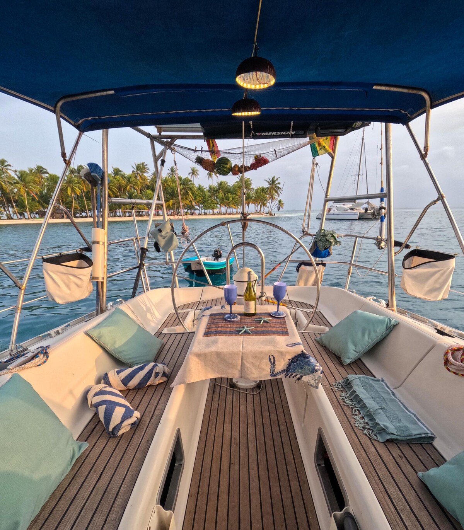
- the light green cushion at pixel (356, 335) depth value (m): 1.59
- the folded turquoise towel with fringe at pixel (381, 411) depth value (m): 1.20
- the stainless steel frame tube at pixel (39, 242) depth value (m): 1.60
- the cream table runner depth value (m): 1.16
